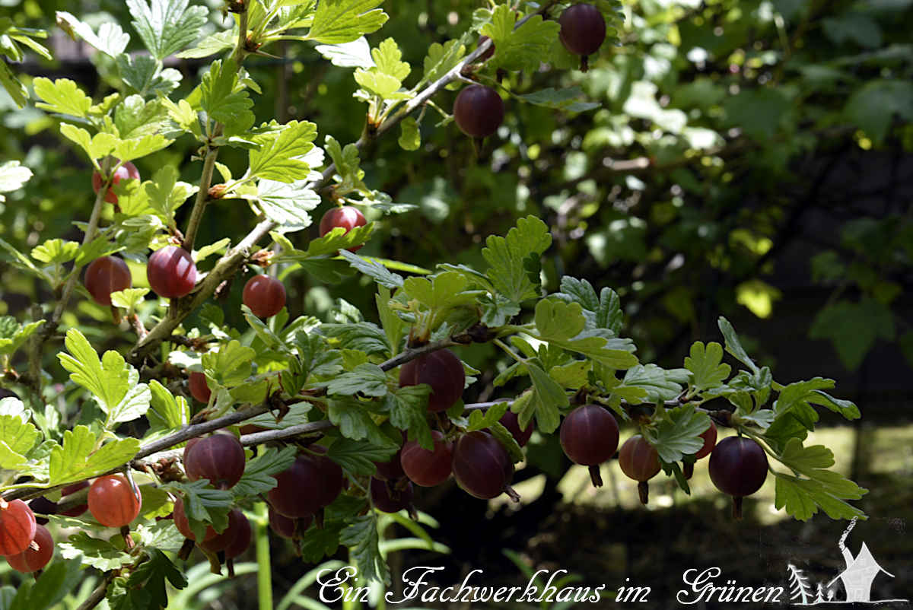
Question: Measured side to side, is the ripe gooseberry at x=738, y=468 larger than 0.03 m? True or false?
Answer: false

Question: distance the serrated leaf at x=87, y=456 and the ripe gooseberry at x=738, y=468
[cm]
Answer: 21.5 cm

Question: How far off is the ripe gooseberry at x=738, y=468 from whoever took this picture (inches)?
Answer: 16.9 in

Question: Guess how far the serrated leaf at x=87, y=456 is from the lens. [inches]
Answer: 15.9 in

